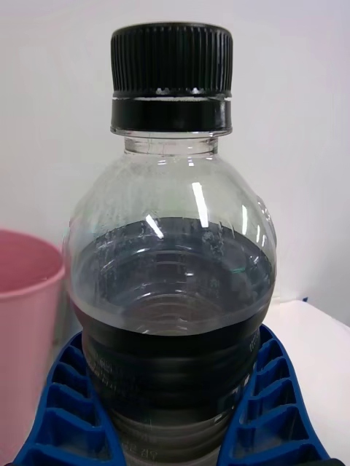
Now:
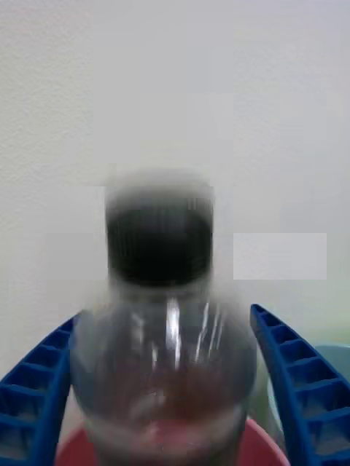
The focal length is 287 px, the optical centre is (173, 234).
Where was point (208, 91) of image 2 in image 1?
[52, 33]
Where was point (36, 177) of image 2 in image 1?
out of view
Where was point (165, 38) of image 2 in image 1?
out of view
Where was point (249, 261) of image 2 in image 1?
[78, 163]
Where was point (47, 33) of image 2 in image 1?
out of view
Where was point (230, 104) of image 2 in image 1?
[67, 47]
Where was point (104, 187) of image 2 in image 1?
out of view
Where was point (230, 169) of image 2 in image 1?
[65, 91]
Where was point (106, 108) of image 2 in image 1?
out of view
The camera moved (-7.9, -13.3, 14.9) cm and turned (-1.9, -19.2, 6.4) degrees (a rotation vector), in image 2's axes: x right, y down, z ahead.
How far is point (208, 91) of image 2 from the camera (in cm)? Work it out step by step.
Match in image 1: (52, 33)
Lens distortion: small
Without the rotation = (52, 33) rotated by (1.9, 19.2, -6.4) degrees = (133, 46)
Parallax in x = 133 - 208 = -75 px
Pixels from centre = 133 - 173 = -40 px
Depth = (focal length * move right - pixels from centre * move ahead) / parallax = (287 * (-7.9) - (-40) * 14.9) / (-75) = (-2267.3 - (-596)) / (-75) = -1671.3 / (-75) = 22.3 cm
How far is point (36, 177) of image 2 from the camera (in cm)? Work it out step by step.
Match in image 1: out of view, so can't triangulate
Depth by eye ≈ 22.4 cm
